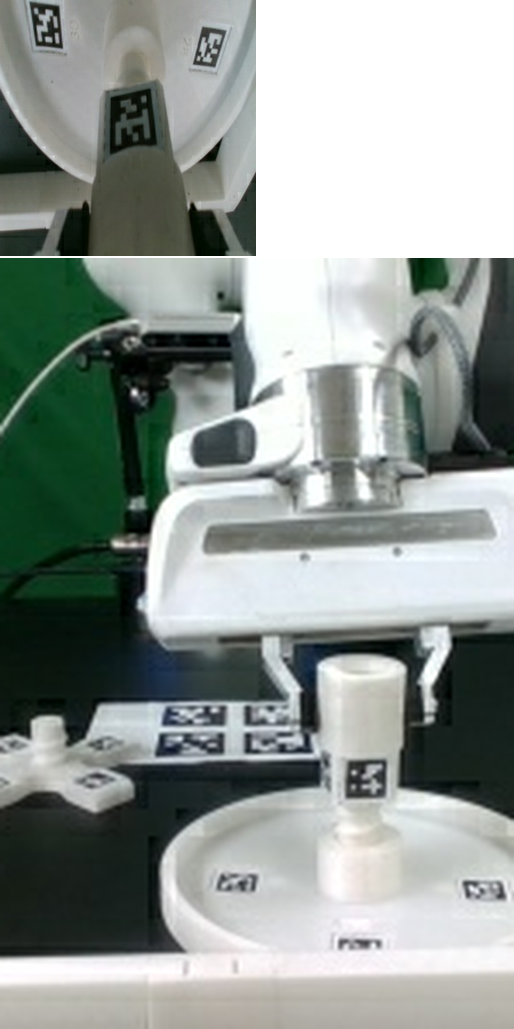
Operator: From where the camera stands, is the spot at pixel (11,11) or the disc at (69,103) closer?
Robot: the spot at pixel (11,11)
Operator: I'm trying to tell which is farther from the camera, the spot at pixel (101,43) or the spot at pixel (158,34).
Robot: the spot at pixel (101,43)
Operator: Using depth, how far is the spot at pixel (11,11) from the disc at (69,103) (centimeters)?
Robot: 5.7 cm
